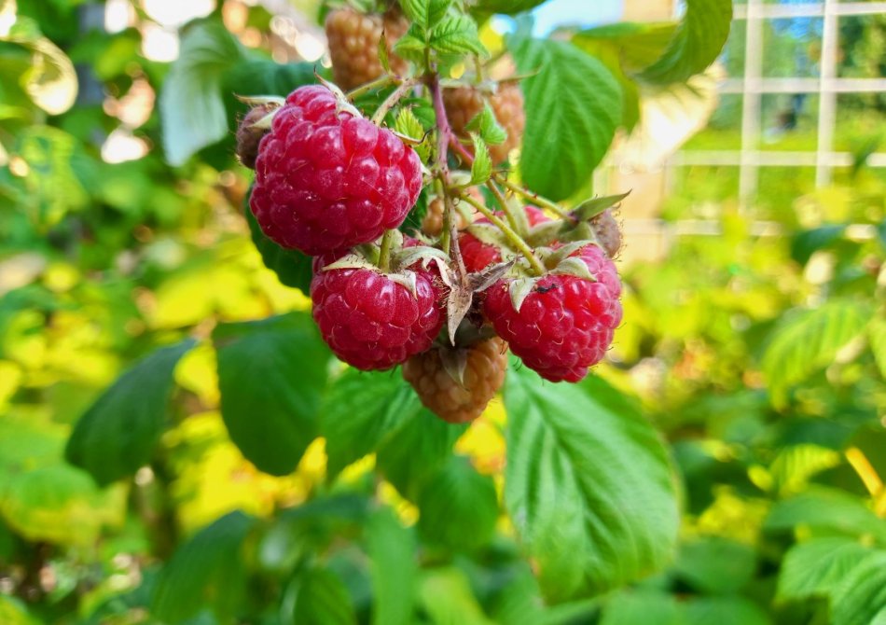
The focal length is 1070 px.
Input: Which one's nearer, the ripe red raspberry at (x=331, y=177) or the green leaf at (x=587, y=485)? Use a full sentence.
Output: Comparing how far the ripe red raspberry at (x=331, y=177) and the green leaf at (x=587, y=485) are from the camera, the nearer is the ripe red raspberry.
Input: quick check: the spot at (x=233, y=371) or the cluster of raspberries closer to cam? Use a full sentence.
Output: Between the spot at (x=233, y=371) and the cluster of raspberries, the lens is nearest to the cluster of raspberries.
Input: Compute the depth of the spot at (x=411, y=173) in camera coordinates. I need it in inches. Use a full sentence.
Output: Measured from the camera, the spot at (x=411, y=173) is 5.1 inches away.
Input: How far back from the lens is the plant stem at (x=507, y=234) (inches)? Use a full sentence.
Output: Looking through the camera, the plant stem at (x=507, y=234) is about 5.3 inches away.
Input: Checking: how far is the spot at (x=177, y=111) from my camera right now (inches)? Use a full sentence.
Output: Relative to the camera, the spot at (x=177, y=111) sits at a depth of 8.6 inches.
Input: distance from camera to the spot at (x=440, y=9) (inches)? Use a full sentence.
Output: The camera is separated from the spot at (x=440, y=9) by 5.2 inches.
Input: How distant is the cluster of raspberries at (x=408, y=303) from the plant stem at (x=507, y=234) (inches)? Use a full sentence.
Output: The distance of the plant stem at (x=507, y=234) from the cluster of raspberries at (x=408, y=303) is about 0.6 inches.
